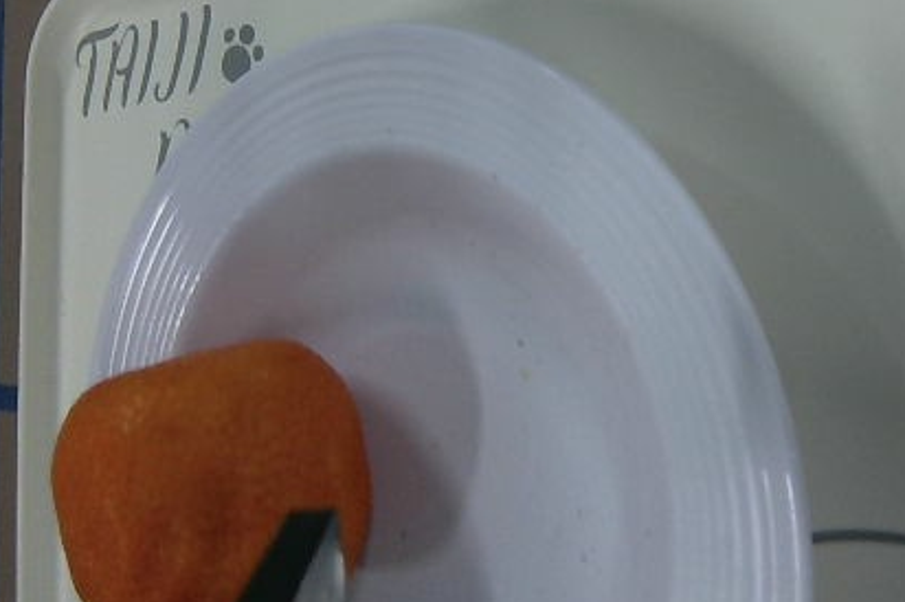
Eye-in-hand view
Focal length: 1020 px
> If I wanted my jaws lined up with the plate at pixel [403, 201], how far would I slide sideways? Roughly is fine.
Probably 5 cm to the left.
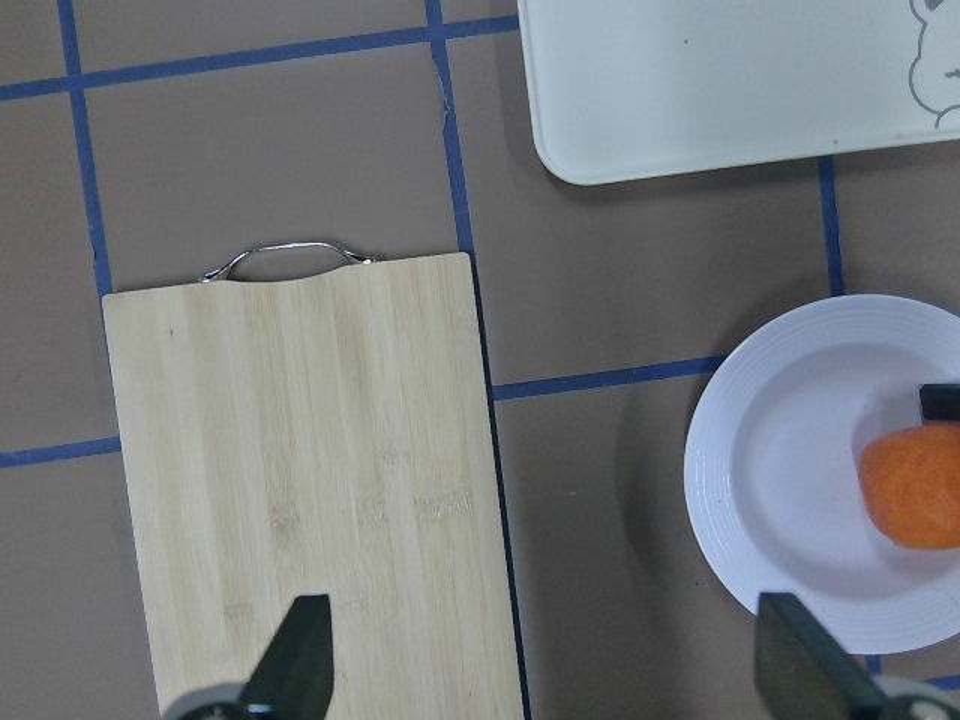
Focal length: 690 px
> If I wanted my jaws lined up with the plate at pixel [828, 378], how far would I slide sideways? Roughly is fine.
Probably 21 cm to the right.
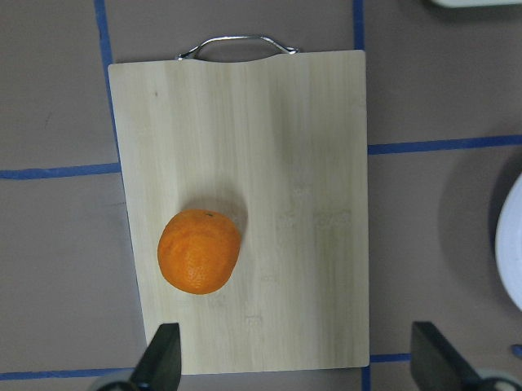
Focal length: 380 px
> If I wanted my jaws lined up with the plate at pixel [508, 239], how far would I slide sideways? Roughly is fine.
Probably 21 cm to the right.
